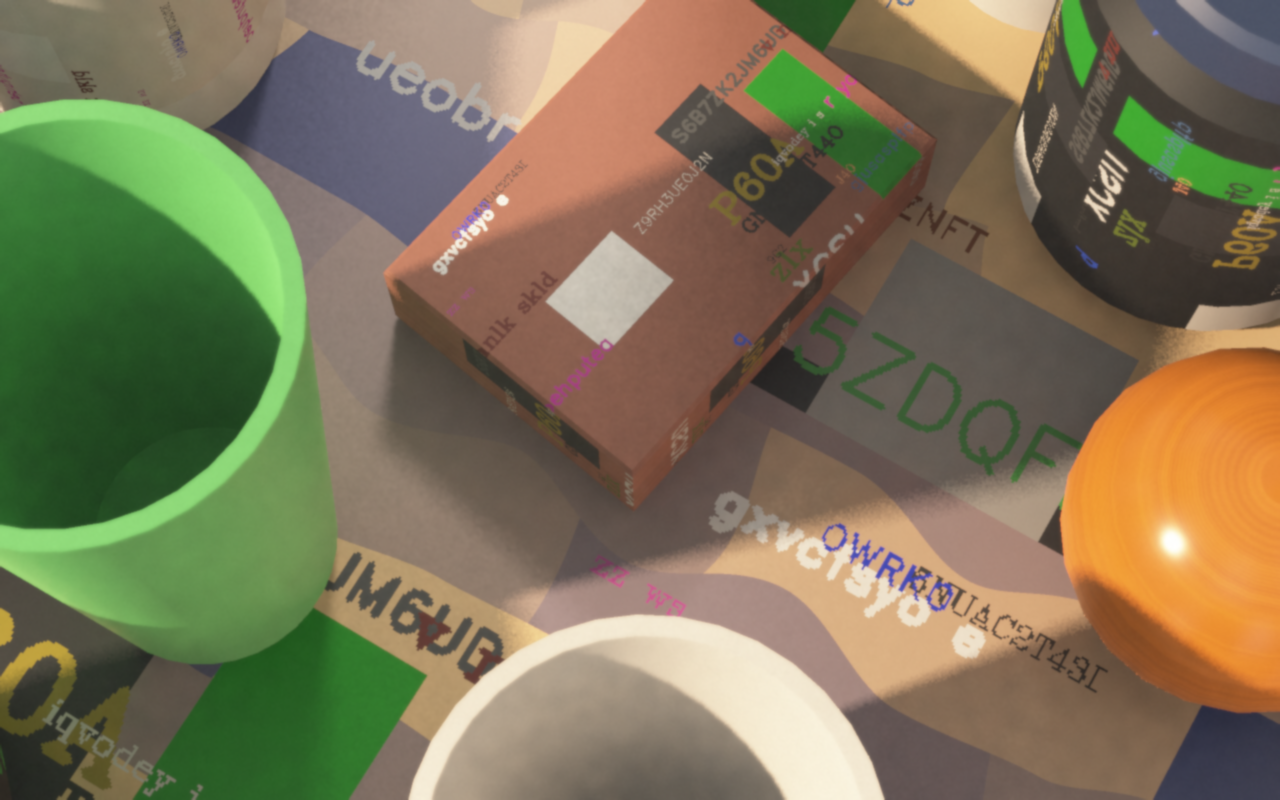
Q1. dist the box @ (x=660, y=233) to the cup @ (x=156, y=385)? Report lengths in cm. Tell me briefly.
A1. distance from the box @ (x=660, y=233) to the cup @ (x=156, y=385) is roughly 9.3 cm

Q2. Let me know the depth of the cup @ (x=156, y=385). Report lengths in cm. Tell me briefly.
A2. The camera is separated from the cup @ (x=156, y=385) by 40.8 cm.

Q3. Tell me how far it is between pixel (x=791, y=156) and pixel (x=890, y=694). Report lengths in cm. Tell me briefly.
A3. The Euclidean distance from pixel (x=791, y=156) to pixel (x=890, y=694) measures 9.8 cm.

Q4. How far from pixel (x=556, y=623) is pixel (x=672, y=351)? Report lengths in cm. Tell me briefly.
A4. A straight line from pixel (x=672, y=351) to pixel (x=556, y=623) would be 5.3 cm long.

Q5. what is distance of the box @ (x=660, y=233) to the camera
Report lengths in cm. Tell me briefly.
A5. The camera is separated from the box @ (x=660, y=233) by 41.8 cm.

